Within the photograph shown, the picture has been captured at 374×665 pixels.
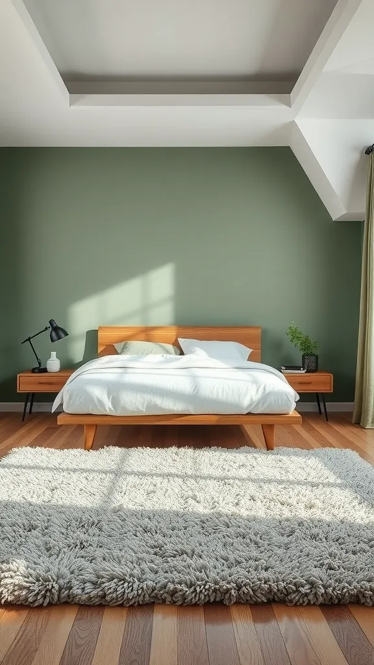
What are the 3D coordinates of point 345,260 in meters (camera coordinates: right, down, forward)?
(1.58, -0.72, 5.11)

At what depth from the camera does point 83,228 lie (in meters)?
5.09

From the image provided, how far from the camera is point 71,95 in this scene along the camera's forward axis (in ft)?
13.6

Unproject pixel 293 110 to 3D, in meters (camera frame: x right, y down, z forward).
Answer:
(0.88, -1.82, 4.23)

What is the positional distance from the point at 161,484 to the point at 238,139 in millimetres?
3446

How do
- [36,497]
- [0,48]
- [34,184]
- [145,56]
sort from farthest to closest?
1. [34,184]
2. [145,56]
3. [0,48]
4. [36,497]

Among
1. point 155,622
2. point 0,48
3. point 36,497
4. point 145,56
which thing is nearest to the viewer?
point 155,622

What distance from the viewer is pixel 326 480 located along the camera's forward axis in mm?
2777

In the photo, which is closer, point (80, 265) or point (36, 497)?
point (36, 497)

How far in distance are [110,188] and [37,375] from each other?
6.46ft

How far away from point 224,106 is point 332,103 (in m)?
0.86

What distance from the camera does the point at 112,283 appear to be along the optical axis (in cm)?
509

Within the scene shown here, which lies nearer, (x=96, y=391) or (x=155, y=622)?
(x=155, y=622)

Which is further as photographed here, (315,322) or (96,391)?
(315,322)

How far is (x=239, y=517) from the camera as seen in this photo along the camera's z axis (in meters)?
2.21

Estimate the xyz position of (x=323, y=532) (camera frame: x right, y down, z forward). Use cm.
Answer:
(55, 80, 206)

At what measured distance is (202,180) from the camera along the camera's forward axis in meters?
5.10

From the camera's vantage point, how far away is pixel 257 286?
16.8ft

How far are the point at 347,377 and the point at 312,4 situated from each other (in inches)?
128

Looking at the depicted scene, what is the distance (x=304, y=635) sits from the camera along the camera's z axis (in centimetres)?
150

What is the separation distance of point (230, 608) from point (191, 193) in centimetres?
414

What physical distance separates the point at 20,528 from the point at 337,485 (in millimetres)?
1589

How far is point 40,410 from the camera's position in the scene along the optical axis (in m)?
5.07
